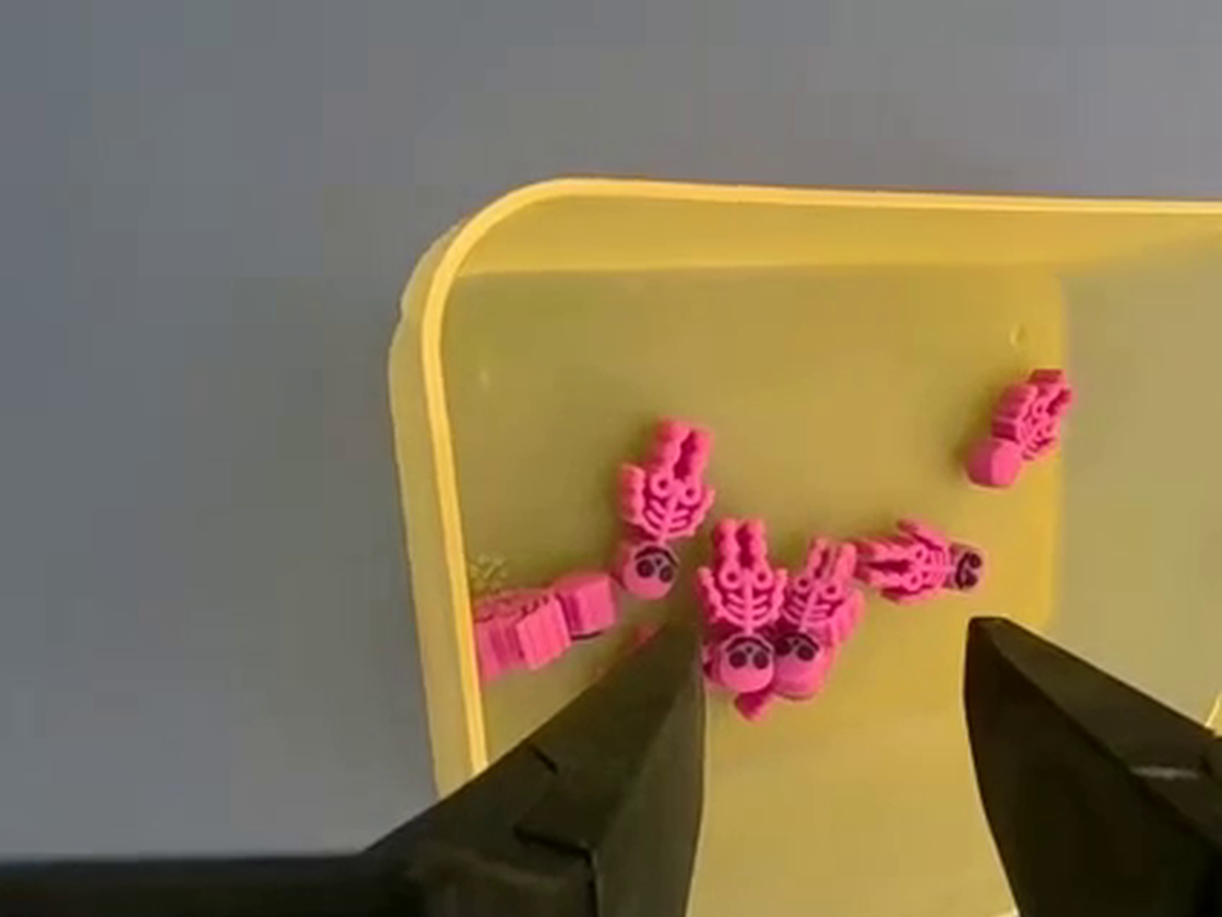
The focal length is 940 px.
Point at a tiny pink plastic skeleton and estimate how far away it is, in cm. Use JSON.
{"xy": [742, 581], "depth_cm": 18.7}
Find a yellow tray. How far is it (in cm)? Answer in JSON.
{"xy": [817, 321], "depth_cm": 20.0}
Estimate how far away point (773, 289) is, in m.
0.19
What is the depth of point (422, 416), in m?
0.11
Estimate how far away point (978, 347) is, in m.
0.23
